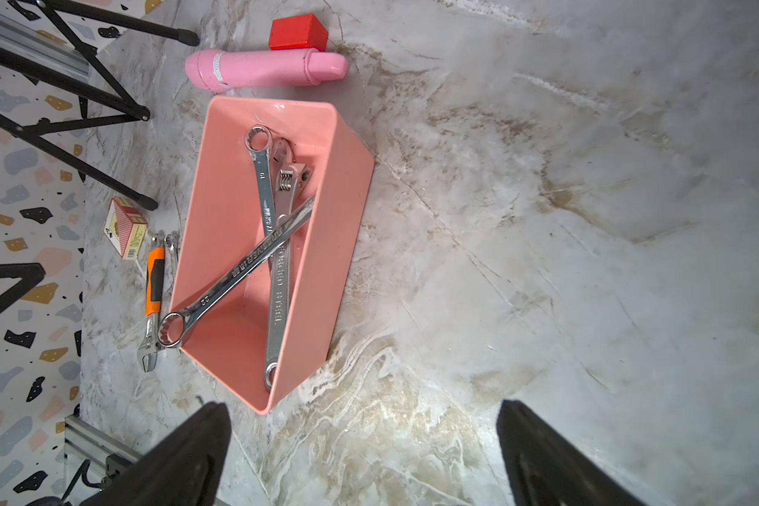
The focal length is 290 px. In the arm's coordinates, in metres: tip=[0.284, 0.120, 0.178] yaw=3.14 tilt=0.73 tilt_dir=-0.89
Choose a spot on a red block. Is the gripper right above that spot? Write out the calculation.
Red block: at (299, 30)
Spot straight below the gripper: (464, 333)
Gap right in the picture ≈ -0.149 m
Gap up in the picture ≈ 0.280 m
Picture right, in the arm's axes = (cos(yaw), sin(yaw)) = (cos(3.14), sin(3.14)) = (-1.000, 0.002)
Picture up, in the arm's axes = (-sin(yaw), cos(yaw)) = (-0.002, -1.000)
Move = gap right × picture right + gap up × picture up = -0.149 × (-1.000, 0.002) + 0.280 × (-0.002, -1.000) = (0.148, -0.280) m
New position = tip + move = (0.284, 0.120) + (0.148, -0.280) = (0.432, -0.160) m
Distance to move = √(0.148² + (-0.280)²) = 0.317 m
Lined up (within 0.02 m)? 0.317 ≥ 0.02, so no
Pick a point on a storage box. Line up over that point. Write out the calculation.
Storage box: at (225, 343)
Spot straight below the gripper: (464, 333)
Gap right in the picture ≈ -0.236 m
Gap up in the picture ≈ -0.023 m
Picture right, in the arm's axes = (cos(yaw), sin(yaw)) = (cos(3.14), sin(3.14)) = (-1.000, 0.002)
Picture up, in the arm's axes = (-sin(yaw), cos(yaw)) = (-0.002, -1.000)
Move = gap right × picture right + gap up × picture up = -0.236 × (-1.000, 0.002) + (-0.023) × (-0.002, -1.000) = (0.236, 0.023) m
New position = tip + move = (0.284, 0.120) + (0.236, 0.023) = (0.520, 0.143) m
Distance to move = √(0.236² + 0.023²) = 0.237 m
Lined up before moving (within 0.02 m)? 0.237 ≥ 0.02, so no
